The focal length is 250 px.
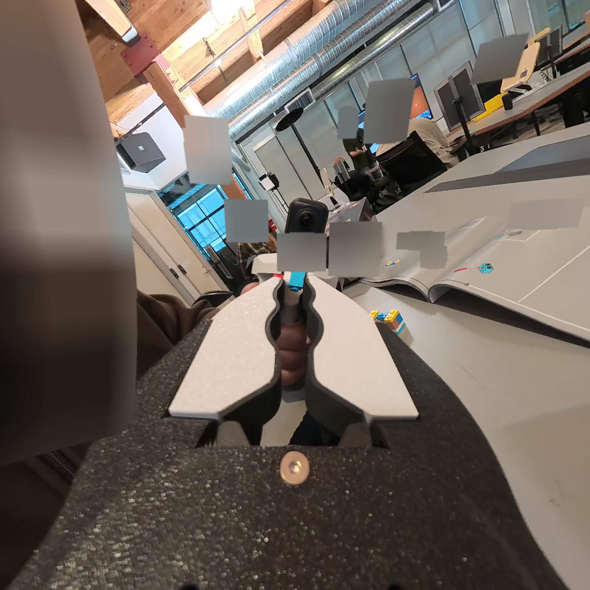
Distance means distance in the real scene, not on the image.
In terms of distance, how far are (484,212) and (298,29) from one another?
506.2 cm

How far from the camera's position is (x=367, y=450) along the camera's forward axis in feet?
0.17

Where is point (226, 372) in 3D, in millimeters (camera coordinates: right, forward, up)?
(-20, 74, -23)

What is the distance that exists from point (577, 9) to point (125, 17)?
294.12 inches

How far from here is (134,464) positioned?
5.3 cm

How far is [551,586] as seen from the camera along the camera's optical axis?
40mm

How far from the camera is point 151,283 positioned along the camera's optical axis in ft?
9.38

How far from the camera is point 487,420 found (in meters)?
0.14

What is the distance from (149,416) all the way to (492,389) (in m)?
0.19

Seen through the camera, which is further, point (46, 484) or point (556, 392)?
point (46, 484)

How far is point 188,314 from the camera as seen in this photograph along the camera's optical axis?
0.41 metres

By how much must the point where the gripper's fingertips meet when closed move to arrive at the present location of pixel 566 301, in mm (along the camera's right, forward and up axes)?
(179, 19, -13)

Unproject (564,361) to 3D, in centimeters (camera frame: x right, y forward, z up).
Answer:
(16.0, 14.7, -4.0)

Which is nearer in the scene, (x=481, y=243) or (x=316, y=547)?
(x=316, y=547)

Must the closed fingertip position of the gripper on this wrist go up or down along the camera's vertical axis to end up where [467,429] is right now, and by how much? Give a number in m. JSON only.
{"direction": "down", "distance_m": 0.042}

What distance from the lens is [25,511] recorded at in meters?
0.17

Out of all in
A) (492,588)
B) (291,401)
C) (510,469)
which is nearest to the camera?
(492,588)

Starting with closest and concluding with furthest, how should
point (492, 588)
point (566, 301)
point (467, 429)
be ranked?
point (492, 588) < point (467, 429) < point (566, 301)

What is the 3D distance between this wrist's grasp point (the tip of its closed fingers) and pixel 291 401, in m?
0.16

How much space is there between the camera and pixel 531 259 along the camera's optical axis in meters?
0.20

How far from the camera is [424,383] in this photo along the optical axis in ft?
0.24

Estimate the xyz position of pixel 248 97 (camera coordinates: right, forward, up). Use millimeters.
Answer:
(-756, 4046, 3232)

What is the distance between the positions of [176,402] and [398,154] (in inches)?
92.18

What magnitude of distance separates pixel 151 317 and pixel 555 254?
43.9 centimetres

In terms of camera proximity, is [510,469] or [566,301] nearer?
[510,469]

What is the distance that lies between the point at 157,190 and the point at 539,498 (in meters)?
4.81

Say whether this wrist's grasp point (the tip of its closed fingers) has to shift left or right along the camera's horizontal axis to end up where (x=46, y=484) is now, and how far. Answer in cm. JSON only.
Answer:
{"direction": "left", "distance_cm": 18.2}
